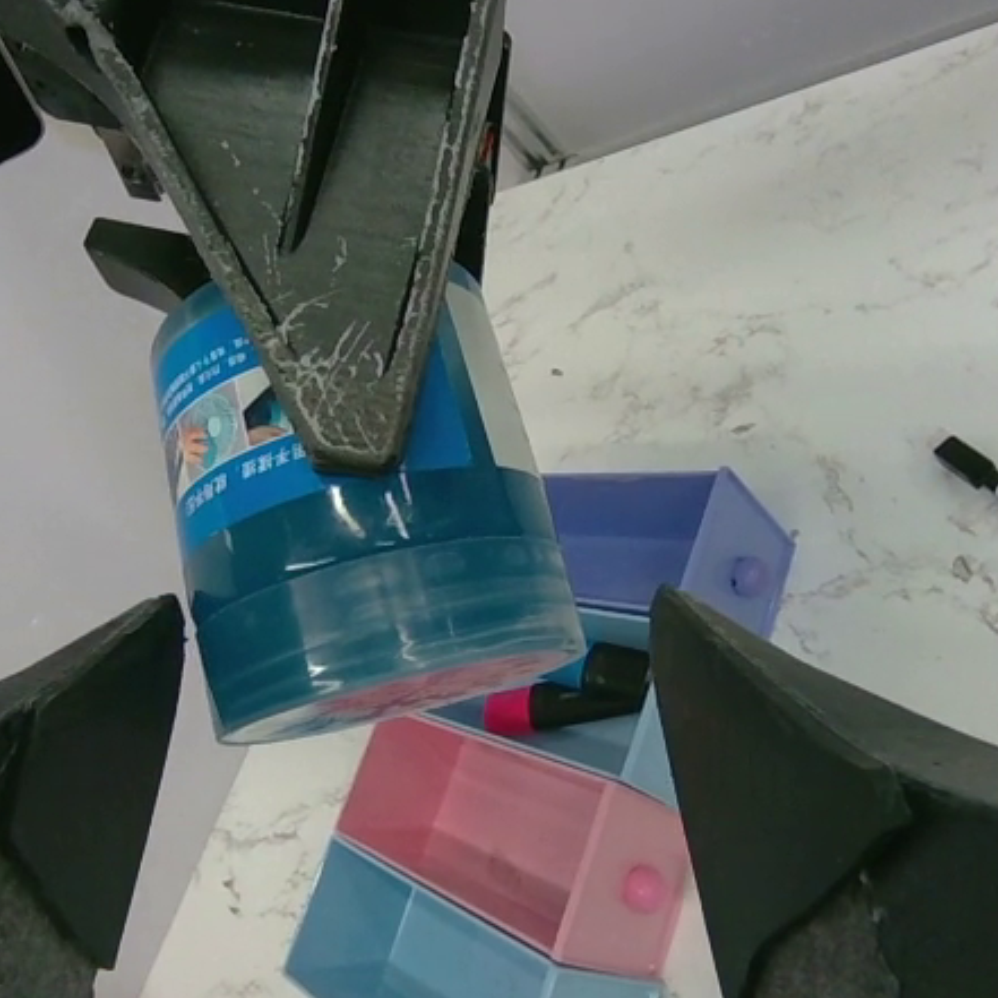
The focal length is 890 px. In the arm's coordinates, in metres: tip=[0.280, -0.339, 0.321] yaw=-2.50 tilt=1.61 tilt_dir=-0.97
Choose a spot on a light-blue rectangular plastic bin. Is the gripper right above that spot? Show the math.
Light-blue rectangular plastic bin: pixel (408, 969)
Spot straight below the gripper: (414, 613)
Error right in the image ≈ -0.291 m
Error up in the image ≈ 0.056 m (measured in the arm's xy plane; from this camera angle, the point appears below the landing spot)
Image right, in the arm's axes = (cos(yaw), sin(yaw)) = (cos(-2.50), sin(-2.50)) = (-0.801, -0.598)
Image up, in the arm's axes = (-sin(yaw), cos(yaw)) = (0.598, -0.801)
Move = error right · image right + error up · image up = -0.291 · (-0.801, -0.598) + 0.056 · (0.598, -0.801) = (0.267, 0.129) m
Goal = tip + move = (0.280, -0.339) + (0.267, 0.129) = (0.547, -0.210) m
Distance to move = √(0.267² + 0.129²) = 0.297 m
Lined up (within 0.02 m)? 0.297 ≥ 0.02, so no
